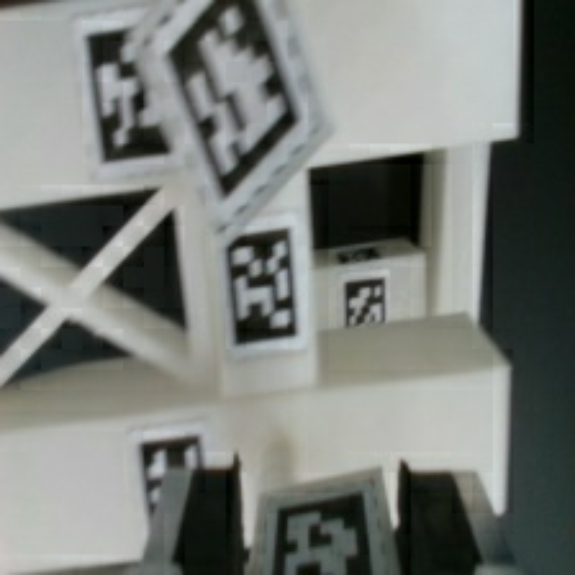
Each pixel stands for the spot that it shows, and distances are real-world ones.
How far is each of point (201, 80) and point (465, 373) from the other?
3.89 inches

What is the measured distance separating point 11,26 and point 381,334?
0.429 feet

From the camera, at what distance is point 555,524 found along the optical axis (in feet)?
0.859

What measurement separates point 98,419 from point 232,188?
0.251ft

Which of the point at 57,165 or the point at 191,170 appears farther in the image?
the point at 57,165

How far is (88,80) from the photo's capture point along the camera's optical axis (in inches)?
4.56

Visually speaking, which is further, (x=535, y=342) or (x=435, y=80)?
(x=535, y=342)

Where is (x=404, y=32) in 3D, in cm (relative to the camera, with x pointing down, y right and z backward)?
(-4.0, 3.2, -11.6)

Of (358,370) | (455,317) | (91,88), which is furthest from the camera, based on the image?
(455,317)

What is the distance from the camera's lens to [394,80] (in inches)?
4.64

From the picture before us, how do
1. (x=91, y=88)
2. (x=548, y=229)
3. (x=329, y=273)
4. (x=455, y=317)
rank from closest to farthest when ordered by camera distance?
(x=91, y=88)
(x=455, y=317)
(x=329, y=273)
(x=548, y=229)

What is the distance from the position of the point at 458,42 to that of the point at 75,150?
112mm

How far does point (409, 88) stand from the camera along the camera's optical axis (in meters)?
0.118

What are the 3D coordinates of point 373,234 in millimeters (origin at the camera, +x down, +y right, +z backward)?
(-15, 46, -227)

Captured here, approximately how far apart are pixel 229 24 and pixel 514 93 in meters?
0.086

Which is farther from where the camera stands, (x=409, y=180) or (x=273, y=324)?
(x=409, y=180)

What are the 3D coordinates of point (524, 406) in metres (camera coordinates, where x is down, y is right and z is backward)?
(0.042, 0.141, -0.246)

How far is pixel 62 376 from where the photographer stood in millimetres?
153

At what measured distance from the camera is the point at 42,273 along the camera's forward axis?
0.133 metres

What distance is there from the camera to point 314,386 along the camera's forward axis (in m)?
0.134

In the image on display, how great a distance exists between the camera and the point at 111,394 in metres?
0.142

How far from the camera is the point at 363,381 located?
135 mm

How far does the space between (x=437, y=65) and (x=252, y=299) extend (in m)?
0.068
